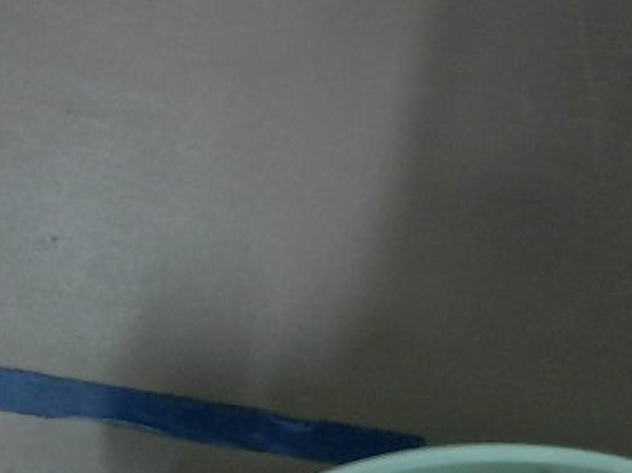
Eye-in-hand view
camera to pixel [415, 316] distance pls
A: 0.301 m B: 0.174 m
B: 0.174 m
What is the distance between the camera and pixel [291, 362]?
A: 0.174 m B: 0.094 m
A: 0.174 m
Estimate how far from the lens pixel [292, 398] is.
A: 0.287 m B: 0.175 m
B: 0.175 m
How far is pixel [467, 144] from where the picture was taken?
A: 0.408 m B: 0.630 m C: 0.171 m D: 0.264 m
C: 0.171 m
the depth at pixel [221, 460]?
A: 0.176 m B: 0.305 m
A: 0.176 m
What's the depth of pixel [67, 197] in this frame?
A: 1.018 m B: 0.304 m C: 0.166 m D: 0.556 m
C: 0.166 m
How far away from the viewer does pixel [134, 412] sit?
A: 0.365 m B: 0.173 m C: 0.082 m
B: 0.173 m
